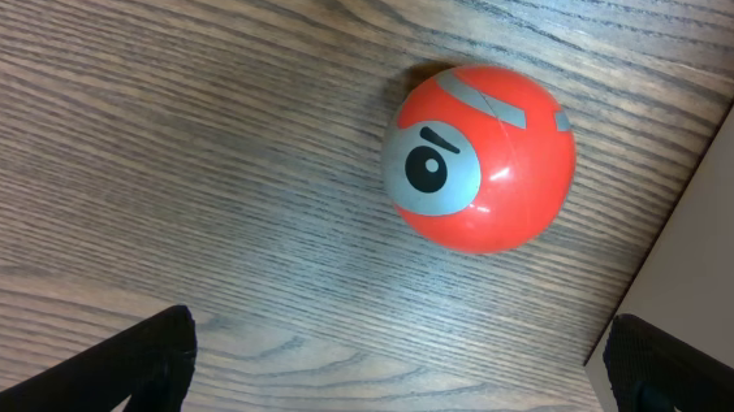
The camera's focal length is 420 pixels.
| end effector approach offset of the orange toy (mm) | 29 |
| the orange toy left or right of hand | right |
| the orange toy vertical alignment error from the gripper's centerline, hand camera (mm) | 31 up |
